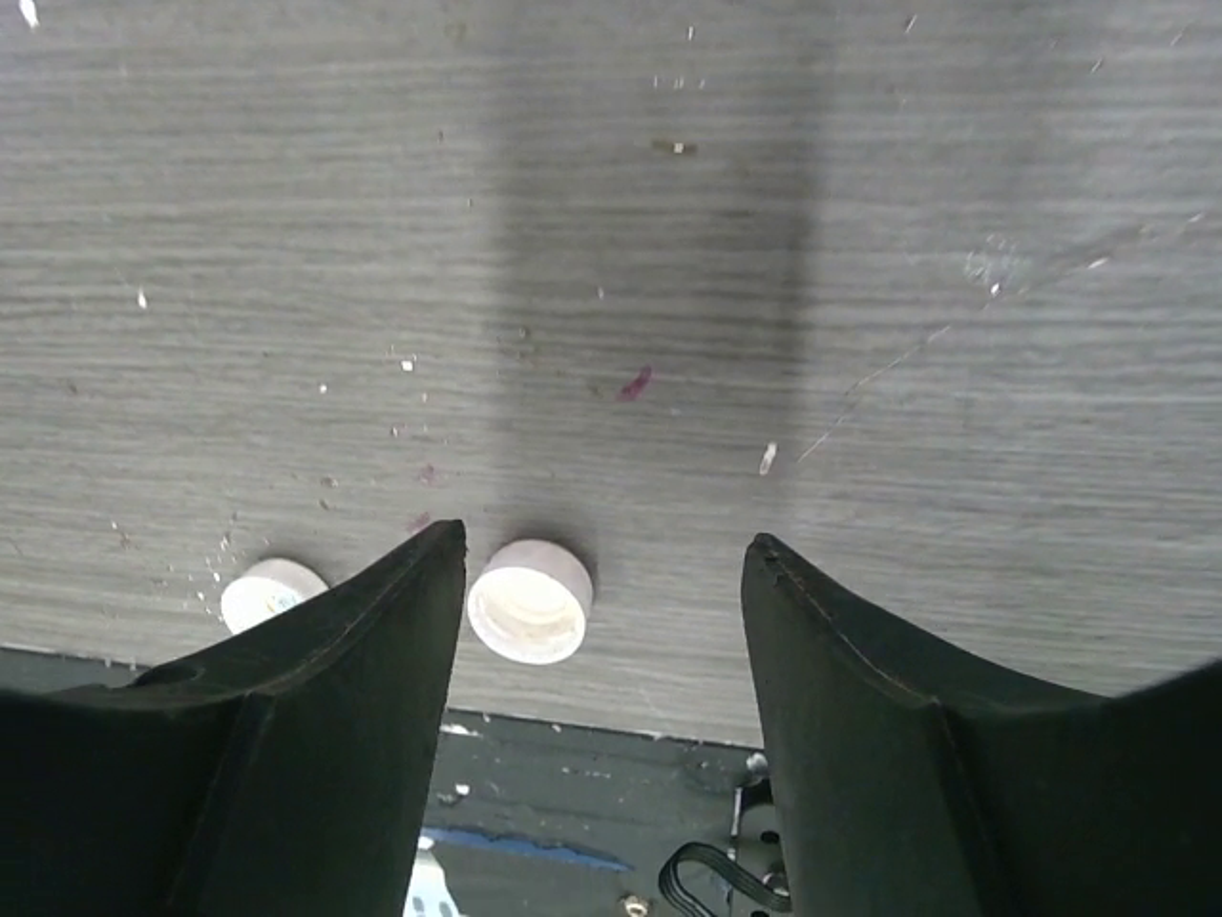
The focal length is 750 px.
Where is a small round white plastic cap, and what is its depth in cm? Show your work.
Location: (531, 597)
Endpoints: (480, 576), (584, 628)
Size in pixels = √((584 − 480)² + (628 − 576)²) = 116 px
Real size ≈ 2.9 cm
Depth = focal length × real size / size in pixels = 750 × 2.9 / 116 = 18.8 cm
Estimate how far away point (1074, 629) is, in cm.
18.1
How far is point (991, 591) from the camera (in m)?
0.180
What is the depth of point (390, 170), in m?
0.158
